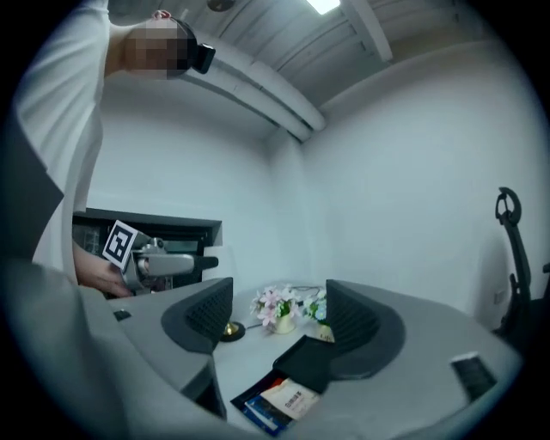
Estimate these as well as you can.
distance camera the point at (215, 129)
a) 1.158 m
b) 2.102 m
a
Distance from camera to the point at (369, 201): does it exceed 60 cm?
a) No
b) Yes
b
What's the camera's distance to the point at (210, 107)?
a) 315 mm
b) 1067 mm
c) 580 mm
b
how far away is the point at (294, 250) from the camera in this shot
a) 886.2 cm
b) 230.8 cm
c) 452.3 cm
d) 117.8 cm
d
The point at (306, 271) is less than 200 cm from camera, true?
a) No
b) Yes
b
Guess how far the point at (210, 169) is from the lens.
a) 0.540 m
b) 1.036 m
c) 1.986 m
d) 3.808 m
b
